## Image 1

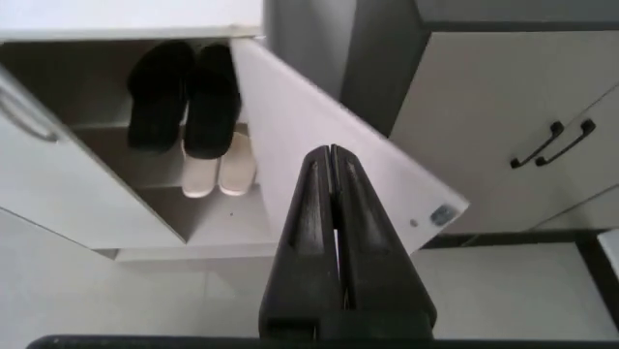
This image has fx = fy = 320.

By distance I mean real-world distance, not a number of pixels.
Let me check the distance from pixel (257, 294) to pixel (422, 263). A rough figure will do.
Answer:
58 centimetres
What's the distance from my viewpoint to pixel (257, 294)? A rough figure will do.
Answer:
102 centimetres
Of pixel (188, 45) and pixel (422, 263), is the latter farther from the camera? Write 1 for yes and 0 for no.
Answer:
1
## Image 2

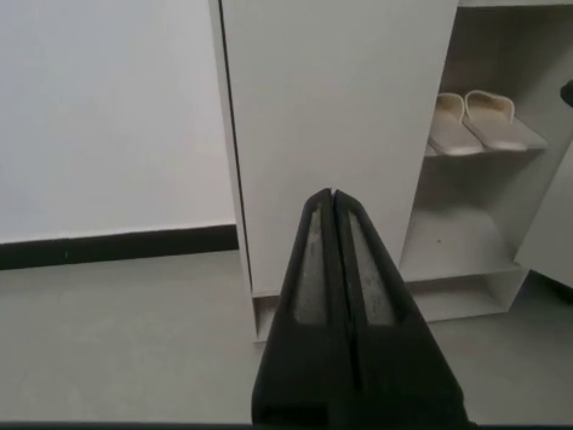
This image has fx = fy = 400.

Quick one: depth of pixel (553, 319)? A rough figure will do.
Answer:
77 centimetres
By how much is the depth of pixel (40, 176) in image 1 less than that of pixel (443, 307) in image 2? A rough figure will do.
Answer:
23 centimetres
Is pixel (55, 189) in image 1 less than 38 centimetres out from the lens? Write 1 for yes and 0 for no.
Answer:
0
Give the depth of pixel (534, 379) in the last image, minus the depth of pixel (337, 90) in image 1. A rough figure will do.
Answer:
-18 centimetres
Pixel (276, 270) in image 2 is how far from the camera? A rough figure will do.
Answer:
60 centimetres
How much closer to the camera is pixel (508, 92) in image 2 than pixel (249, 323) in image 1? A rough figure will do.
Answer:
28 centimetres
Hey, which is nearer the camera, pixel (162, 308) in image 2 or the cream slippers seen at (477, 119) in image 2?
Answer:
The cream slippers seen at (477, 119) in image 2
